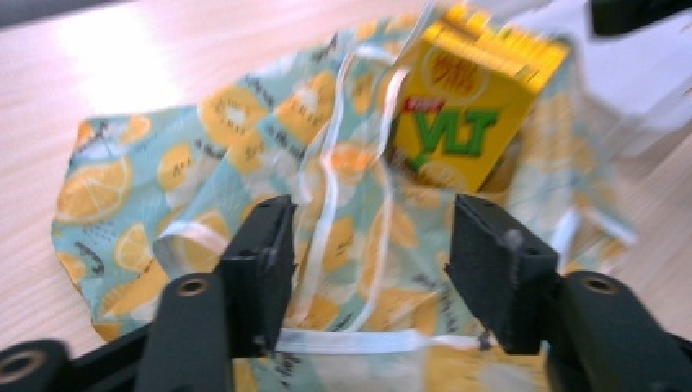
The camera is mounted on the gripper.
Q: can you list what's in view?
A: a fruit-print bag, a drink carton, a wooden-looking surface, a whitish object at the edge and black gripper fingers
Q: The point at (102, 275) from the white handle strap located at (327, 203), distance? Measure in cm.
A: 12.7 cm
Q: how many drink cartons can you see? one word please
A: one
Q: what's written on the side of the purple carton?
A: the carton is actually yellow, and it has big green letters reading vlt on it.
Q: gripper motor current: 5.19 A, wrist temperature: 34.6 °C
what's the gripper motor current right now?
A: the gripper motor current is 5.19 A.
